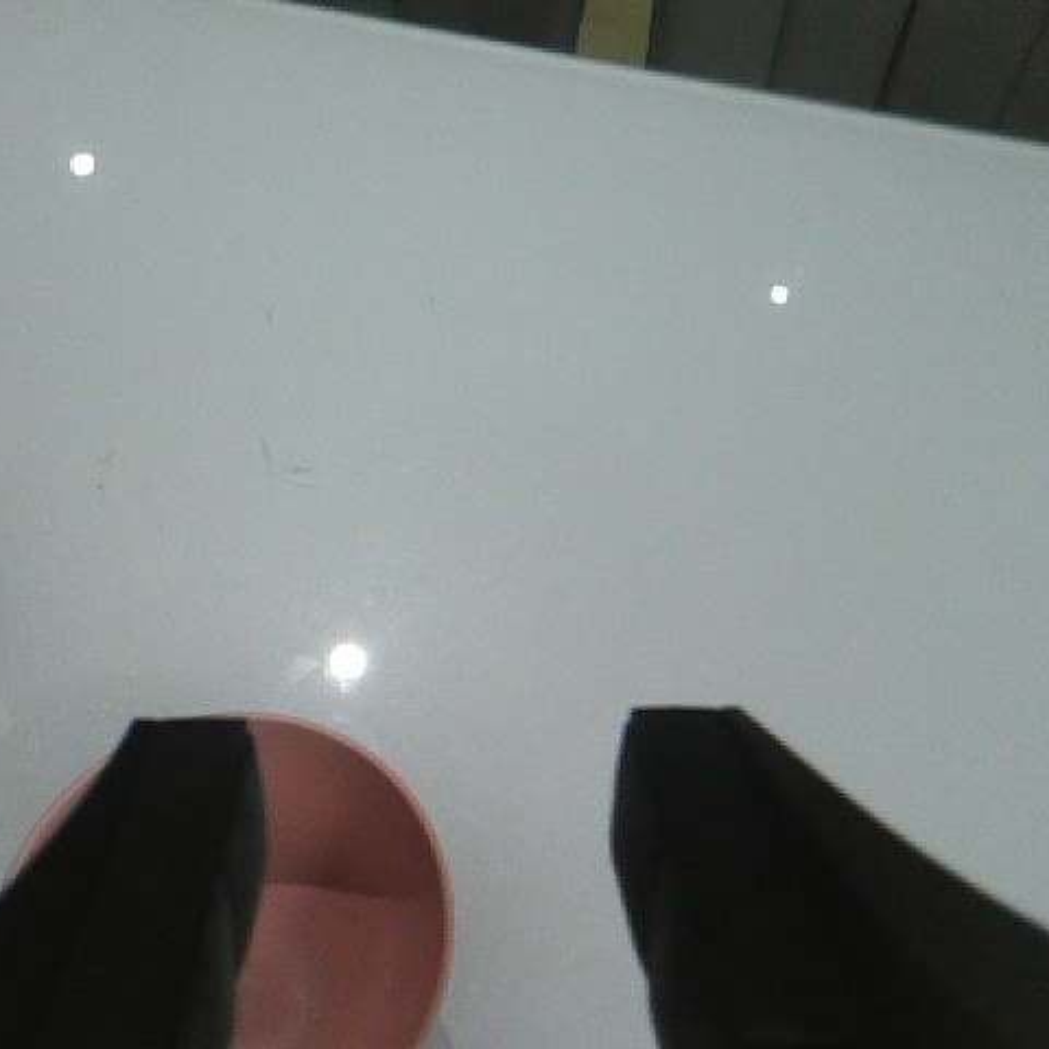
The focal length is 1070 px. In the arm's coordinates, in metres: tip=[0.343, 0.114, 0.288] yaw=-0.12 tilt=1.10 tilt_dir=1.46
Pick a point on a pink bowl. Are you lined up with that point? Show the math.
Pink bowl: pixel (348, 960)
Spot straight below the gripper: below the image
Offset right in the image ~ -0.034 m
Offset up in the image ~ 0.070 m
Image right, in the arm's axes = (cos(yaw), sin(yaw)) = (cos(-0.12), sin(-0.12)) = (0.993, -0.120)
Image up, in the arm's axes = (-sin(yaw), cos(yaw)) = (0.120, 0.993)
Move = offset right * image right + offset up * image up = -0.034 * (0.993, -0.120) + 0.070 * (0.120, 0.993) = (-0.025, 0.074) m
Goal = tip + move = (0.343, 0.114) + (-0.025, 0.074) = (0.318, 0.188) m
Distance to move = sqrt((-0.025)**2 + 0.074**2) = 0.078 m
Lined up (within 0.02 m)? 0.078 >= 0.02, so no
